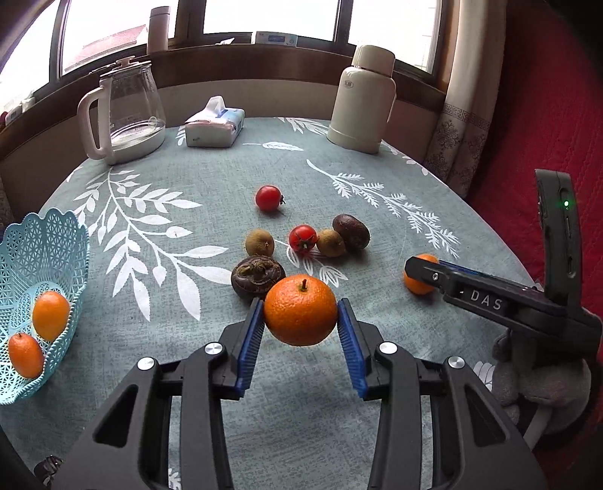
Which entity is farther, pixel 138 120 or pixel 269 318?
pixel 138 120

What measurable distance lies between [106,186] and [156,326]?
0.870ft

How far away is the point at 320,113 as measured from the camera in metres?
0.670

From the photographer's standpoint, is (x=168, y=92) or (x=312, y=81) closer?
(x=168, y=92)

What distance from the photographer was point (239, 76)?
0.509 metres

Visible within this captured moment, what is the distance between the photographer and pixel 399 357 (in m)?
0.069

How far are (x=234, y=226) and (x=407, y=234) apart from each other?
20.5cm

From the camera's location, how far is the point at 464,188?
84.6cm

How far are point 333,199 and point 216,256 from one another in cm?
16.7

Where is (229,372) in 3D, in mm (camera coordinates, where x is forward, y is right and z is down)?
(69, -24, 43)

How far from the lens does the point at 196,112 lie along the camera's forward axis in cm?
53.6

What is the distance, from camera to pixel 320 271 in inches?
8.28

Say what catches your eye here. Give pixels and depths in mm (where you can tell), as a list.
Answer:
- tissue pack (215, 126): 351 mm
- light blue lattice basket (49, 226)
- cream thermos (364, 100): 383 mm
- red cushion (547, 113)
- glass kettle (124, 113)

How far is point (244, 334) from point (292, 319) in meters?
0.027

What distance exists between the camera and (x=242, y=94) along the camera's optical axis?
549 millimetres

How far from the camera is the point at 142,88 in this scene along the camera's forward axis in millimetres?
275

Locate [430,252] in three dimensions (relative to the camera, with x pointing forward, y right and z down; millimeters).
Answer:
(252, 159, 6)

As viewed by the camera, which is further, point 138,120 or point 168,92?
point 168,92
